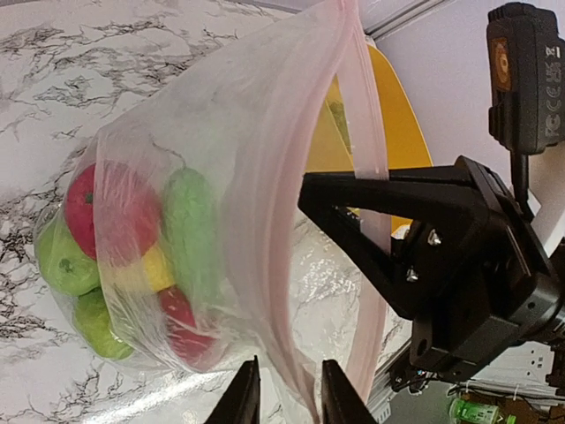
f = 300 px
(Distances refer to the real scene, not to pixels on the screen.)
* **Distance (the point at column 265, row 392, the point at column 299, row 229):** 24 cm
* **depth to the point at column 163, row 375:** 29 cm
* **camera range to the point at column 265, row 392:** 36 cm
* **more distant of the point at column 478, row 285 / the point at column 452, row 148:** the point at column 452, row 148
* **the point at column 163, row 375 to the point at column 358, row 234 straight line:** 29 cm
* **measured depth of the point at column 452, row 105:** 59 cm
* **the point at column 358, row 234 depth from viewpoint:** 14 cm
